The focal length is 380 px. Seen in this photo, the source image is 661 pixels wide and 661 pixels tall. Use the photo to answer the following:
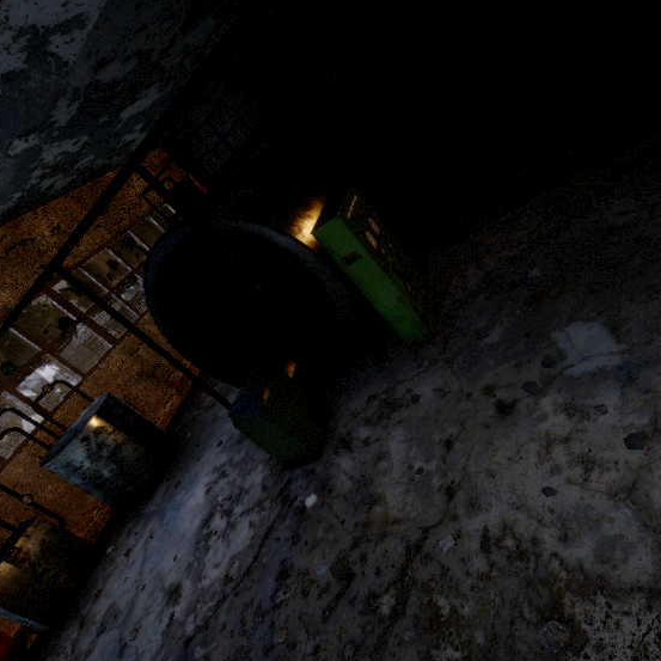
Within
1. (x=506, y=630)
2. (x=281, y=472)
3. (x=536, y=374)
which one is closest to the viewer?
(x=506, y=630)

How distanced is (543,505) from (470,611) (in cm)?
105

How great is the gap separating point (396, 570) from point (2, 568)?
7.68 m

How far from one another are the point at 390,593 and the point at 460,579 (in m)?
0.73

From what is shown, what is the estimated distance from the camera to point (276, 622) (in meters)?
4.30

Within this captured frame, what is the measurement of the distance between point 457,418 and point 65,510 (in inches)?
369

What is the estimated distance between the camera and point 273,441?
5.76 m

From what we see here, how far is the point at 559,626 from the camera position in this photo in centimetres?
272

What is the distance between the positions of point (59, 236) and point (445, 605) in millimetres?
13337

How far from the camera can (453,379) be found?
5065mm

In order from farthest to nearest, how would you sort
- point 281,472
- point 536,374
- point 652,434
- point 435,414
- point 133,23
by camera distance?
1. point 133,23
2. point 281,472
3. point 435,414
4. point 536,374
5. point 652,434

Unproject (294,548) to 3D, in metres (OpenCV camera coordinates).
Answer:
(-0.45, 2.73, 4.87)

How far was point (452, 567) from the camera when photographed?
348 centimetres

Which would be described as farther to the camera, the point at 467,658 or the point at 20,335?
the point at 20,335

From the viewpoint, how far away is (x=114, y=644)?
5.94 m

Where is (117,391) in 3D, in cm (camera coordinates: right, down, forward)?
(-610, 174, 1096)

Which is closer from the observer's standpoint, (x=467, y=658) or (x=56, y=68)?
(x=467, y=658)

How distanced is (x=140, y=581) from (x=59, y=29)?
9.08 meters

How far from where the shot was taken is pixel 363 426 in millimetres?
5608

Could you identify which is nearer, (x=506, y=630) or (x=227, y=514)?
(x=506, y=630)

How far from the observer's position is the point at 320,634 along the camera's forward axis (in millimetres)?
3868

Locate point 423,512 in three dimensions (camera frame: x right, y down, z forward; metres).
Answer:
(0.97, 1.88, 4.04)

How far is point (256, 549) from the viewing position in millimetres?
5319
